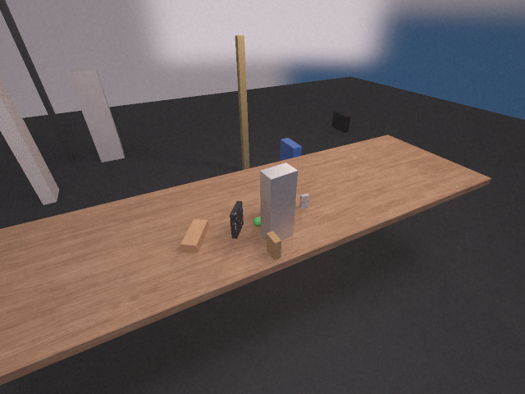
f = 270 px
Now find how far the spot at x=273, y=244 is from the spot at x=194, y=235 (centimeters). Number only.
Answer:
24.6
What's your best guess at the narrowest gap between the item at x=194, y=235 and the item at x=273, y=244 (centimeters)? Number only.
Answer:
19.9
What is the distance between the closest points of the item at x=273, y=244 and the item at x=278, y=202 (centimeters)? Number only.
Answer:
1.0
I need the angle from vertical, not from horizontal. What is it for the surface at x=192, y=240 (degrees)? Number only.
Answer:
88
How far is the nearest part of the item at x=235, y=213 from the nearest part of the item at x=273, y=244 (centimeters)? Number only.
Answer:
10.4
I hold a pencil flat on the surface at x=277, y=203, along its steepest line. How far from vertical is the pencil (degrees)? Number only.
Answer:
0
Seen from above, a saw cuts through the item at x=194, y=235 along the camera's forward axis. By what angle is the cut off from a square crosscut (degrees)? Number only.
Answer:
83
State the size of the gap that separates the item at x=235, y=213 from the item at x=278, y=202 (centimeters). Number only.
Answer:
6.9
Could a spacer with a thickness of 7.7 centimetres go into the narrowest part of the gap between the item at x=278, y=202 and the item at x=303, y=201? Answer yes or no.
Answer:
yes
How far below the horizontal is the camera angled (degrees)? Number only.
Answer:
34
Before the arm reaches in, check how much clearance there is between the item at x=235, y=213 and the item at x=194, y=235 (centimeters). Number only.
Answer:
8.6
